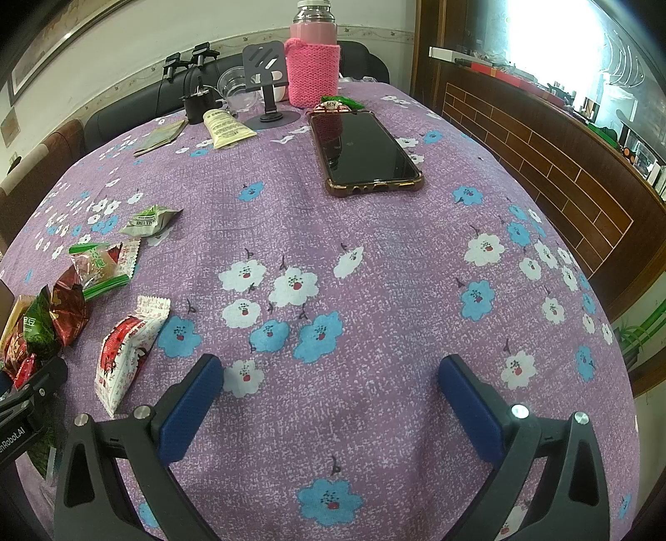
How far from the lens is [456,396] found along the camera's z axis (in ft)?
0.278

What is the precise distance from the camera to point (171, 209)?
177 millimetres

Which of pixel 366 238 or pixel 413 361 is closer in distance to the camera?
pixel 413 361

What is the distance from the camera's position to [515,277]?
131mm

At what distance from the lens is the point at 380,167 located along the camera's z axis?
190mm

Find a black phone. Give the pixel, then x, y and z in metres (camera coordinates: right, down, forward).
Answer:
(362, 154), at (0.027, -0.111, 0.202)

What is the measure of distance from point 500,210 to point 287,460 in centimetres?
21.3

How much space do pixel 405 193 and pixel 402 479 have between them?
7.12 inches

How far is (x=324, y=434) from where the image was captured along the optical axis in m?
0.094

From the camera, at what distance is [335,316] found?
126 mm

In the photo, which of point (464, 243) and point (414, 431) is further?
point (464, 243)

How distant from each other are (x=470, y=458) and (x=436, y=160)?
0.746 feet

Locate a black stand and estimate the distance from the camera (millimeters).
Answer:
(267, 79), 253 millimeters

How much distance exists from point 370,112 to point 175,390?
12.74 inches

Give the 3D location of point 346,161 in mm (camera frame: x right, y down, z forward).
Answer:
(12, -101, 197)

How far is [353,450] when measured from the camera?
89 mm

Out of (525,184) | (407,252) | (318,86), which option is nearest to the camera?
(407,252)

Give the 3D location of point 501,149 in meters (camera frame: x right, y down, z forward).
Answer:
(0.569, -0.447, 0.632)

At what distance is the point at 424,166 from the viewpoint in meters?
0.197

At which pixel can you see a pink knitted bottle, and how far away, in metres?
(312, 67), 0.255 metres
